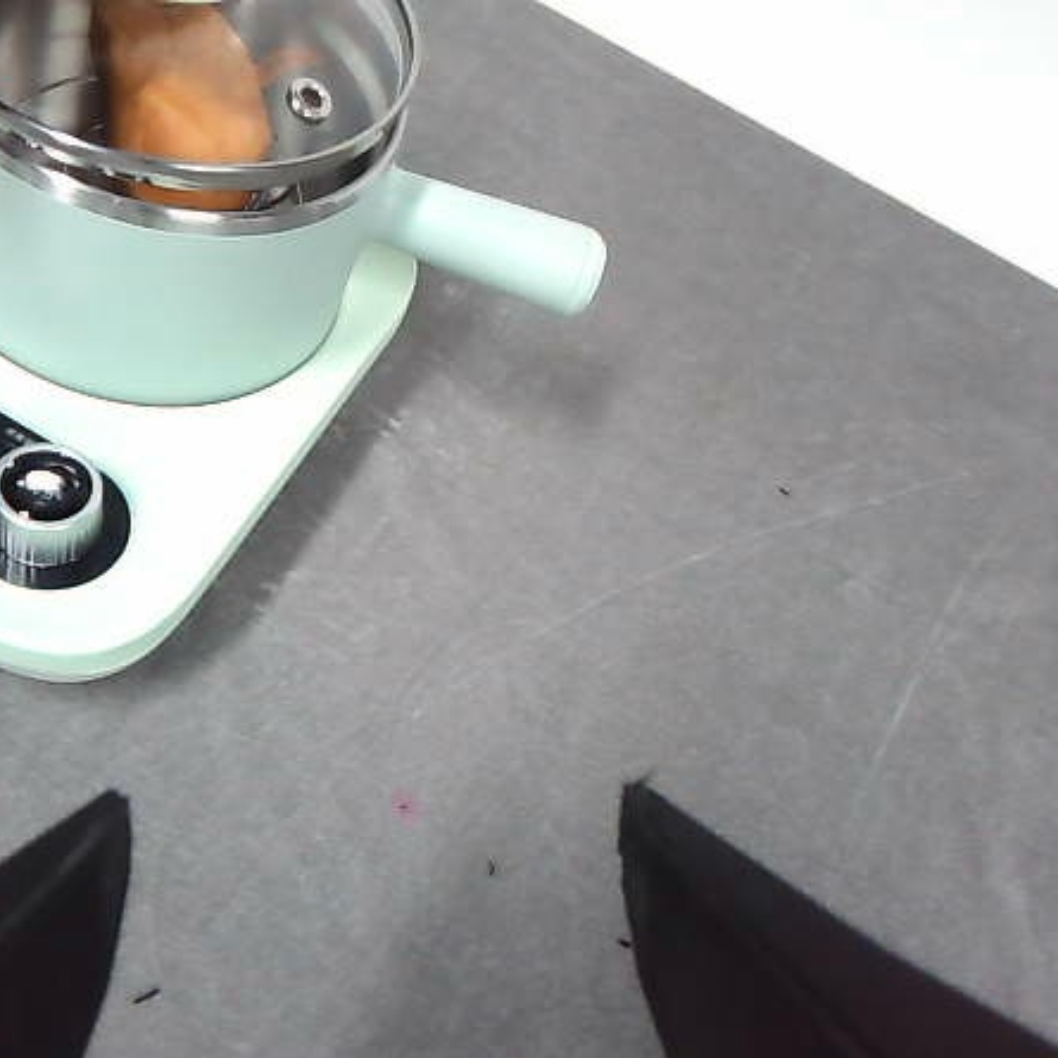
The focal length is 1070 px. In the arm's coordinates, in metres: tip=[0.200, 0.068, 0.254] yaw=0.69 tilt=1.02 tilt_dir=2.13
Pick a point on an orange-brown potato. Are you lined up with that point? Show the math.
Orange-brown potato: pixel (191, 86)
Spot straight below the gripper: below the picture
Error right in the picture ≈ -0.043 m
Error up in the picture ≈ 0.273 m
Picture right, in the arm's axes = (cos(yaw), sin(yaw)) = (cos(0.69), sin(0.69)) = (0.771, 0.637)
Picture up, in the arm's axes = (-sin(yaw), cos(yaw)) = (-0.637, 0.771)
Move = error right × picture right + error up × picture up = -0.043 × (0.771, 0.637) + 0.273 × (-0.637, 0.771) = (-0.207, 0.183) m
Goal = tip + move = (0.200, 0.068) + (-0.207, 0.183) = (-0.007, 0.251) m
Length of the move = √((-0.207)² + 0.183²) = 0.276 m
Lined up (within 0.02 m)? 0.276 ≥ 0.02, so no
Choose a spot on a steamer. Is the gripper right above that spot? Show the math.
Steamer: pixel (141, 265)
Spot straight below the gripper: below the picture
Error right in the picture ≈ -0.049 m
Error up in the picture ≈ 0.211 m
Picture right, in the arm's axes = (cos(yaw), sin(yaw)) = (cos(0.69), sin(0.69)) = (0.771, 0.637)
Picture up, in the arm's axes = (-sin(yaw), cos(yaw)) = (-0.637, 0.771)
Move = error right × picture right + error up × picture up = -0.049 × (0.771, 0.637) + 0.211 × (-0.637, 0.771) = (-0.172, 0.131) m
Goal = tip + move = (0.200, 0.068) + (-0.172, 0.131) = (0.028, 0.199) m
Length of the move = √((-0.172)² + 0.131²) = 0.216 m
Lined up (within 0.02 m)? 0.216 ≥ 0.02, so no
